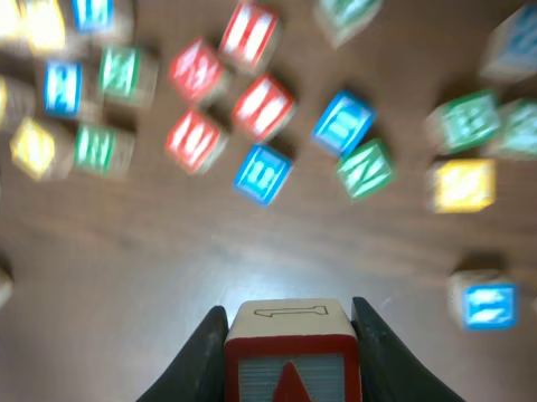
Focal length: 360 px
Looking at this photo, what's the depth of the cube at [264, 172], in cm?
I'd estimate 25.4 cm.
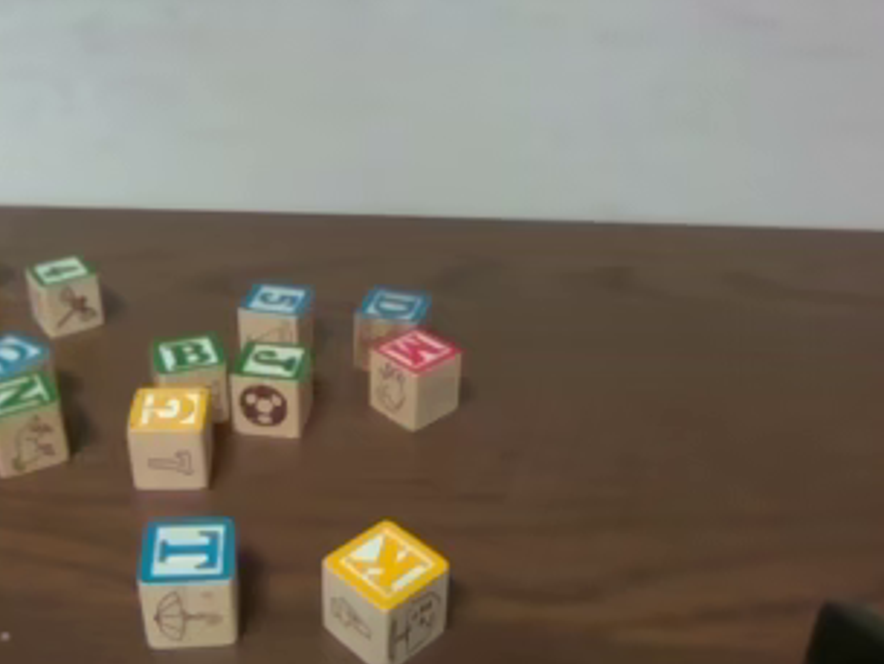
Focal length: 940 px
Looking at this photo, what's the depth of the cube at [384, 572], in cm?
I'd estimate 29.9 cm.
